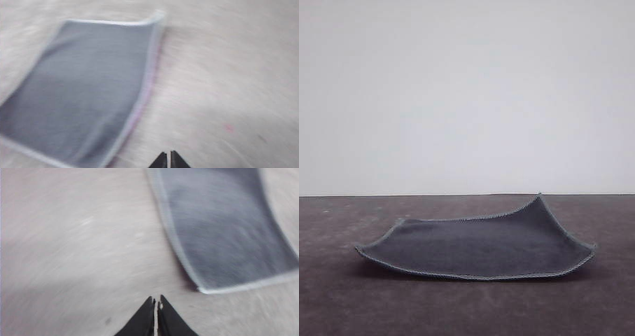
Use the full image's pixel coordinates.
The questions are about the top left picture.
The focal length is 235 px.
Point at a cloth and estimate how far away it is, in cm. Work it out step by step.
Location: (80, 94)
Endpoints: (38, 159), (128, 21)
Size in pixels = sqrt((128 - 38)^2 + (159 - 21)^2) = 165 px
Real size: about 25.8 cm
Depth = focal length * real size / size in pixels = 235 * 25.8 / 165 = 36.7 cm
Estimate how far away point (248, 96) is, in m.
0.296
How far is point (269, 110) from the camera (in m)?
0.282
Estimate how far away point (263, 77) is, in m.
0.305
